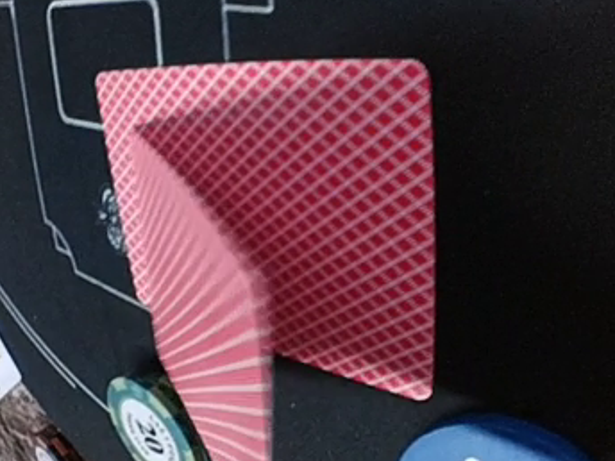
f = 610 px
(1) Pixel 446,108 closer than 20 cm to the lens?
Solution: Yes
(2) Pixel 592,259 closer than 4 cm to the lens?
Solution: No
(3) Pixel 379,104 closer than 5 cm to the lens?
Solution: No
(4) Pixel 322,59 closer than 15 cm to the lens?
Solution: Yes
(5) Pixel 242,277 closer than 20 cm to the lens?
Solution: Yes
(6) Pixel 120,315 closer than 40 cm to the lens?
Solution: Yes
